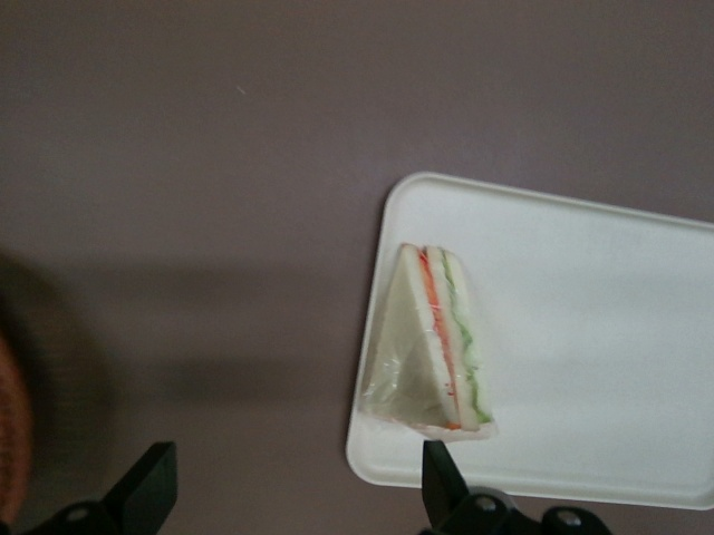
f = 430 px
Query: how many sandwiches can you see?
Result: there is one sandwich.
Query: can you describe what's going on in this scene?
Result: a wrapped triangular sandwich sits on a white rectangular tray on a brownish surface. the dark fingers of a gripper show at the bottom, and part of a reddish-brown object peeks in at the left edge.
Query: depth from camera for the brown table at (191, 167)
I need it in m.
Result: 0.337 metres
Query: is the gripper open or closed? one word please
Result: open
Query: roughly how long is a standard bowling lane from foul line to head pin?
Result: about 60 feet (18 metres)
